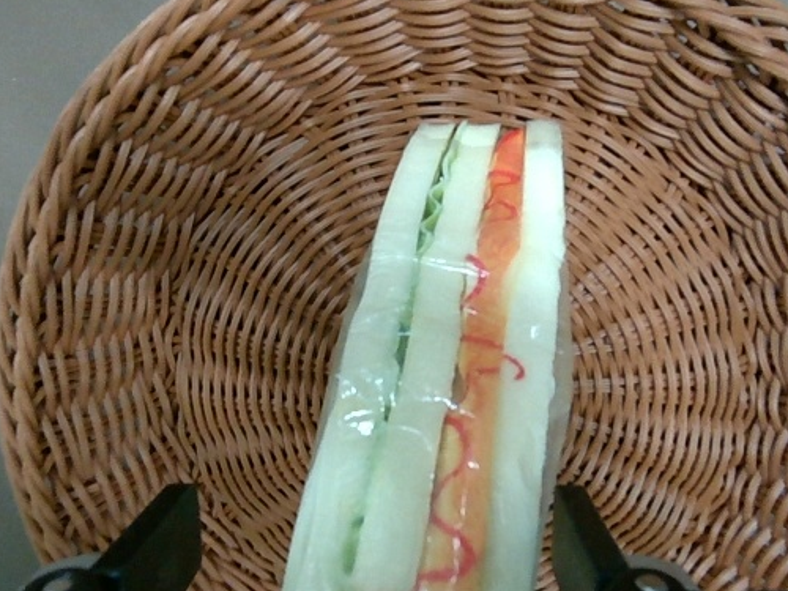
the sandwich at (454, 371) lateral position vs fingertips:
1.8 cm right
